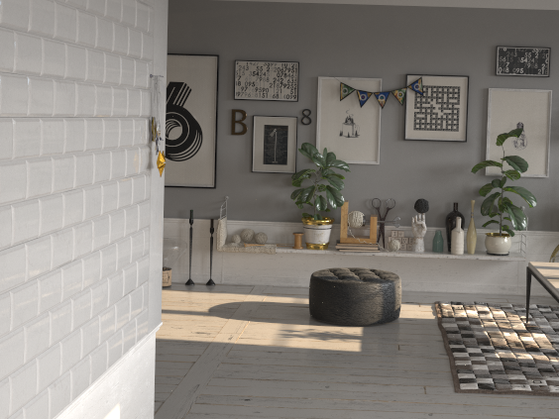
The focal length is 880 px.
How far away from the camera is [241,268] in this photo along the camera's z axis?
8.29 meters

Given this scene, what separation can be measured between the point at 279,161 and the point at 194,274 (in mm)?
1320

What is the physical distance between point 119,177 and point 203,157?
4.74 meters

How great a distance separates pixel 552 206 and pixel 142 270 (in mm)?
5091

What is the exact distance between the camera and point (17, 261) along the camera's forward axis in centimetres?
255

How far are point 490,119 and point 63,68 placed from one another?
18.6ft

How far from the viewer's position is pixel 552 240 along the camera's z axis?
791 cm

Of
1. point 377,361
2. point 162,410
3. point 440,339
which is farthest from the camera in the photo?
point 440,339

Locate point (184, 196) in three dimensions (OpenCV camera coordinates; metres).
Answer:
(-0.87, -0.12, 8.28)

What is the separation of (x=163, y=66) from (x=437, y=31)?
14.4 ft

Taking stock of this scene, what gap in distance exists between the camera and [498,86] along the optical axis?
783 cm

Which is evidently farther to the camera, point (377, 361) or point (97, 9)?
point (377, 361)

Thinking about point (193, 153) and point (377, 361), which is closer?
point (377, 361)

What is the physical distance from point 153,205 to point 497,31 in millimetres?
4837

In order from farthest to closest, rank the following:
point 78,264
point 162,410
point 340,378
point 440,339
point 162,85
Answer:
point 440,339 → point 340,378 → point 162,410 → point 162,85 → point 78,264

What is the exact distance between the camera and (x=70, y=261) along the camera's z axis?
300cm

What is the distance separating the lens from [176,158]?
8.23m

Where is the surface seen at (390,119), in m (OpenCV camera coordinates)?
(1.01, -0.83, 7.98)

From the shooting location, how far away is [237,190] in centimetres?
822

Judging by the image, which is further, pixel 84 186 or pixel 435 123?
pixel 435 123

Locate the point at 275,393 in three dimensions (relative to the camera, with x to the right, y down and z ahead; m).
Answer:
(-0.02, 1.05, 5.08)

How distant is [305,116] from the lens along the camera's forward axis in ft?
26.4

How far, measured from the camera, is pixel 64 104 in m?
2.85
